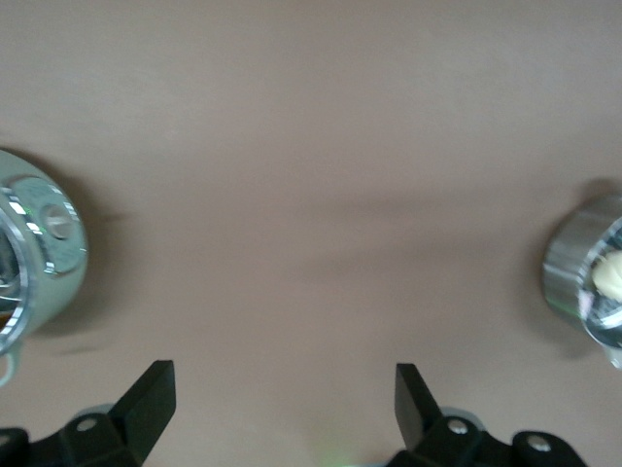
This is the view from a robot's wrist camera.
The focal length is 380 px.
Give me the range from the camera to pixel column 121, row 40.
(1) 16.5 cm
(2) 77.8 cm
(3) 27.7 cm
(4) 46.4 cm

4

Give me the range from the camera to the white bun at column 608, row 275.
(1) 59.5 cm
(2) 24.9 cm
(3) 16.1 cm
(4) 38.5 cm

1

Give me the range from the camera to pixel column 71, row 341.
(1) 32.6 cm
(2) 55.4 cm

2

